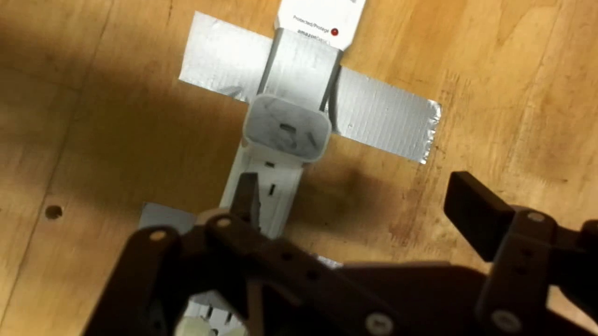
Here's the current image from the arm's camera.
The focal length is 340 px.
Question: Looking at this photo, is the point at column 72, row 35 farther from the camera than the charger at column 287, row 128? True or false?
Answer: True

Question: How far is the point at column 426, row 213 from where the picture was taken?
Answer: 26.2 cm from the camera.

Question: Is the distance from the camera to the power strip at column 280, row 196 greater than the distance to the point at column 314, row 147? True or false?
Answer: True

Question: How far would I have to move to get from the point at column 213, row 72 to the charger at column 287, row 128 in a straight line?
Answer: My estimate is 9.4 cm.

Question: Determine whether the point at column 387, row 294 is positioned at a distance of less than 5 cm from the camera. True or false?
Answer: False

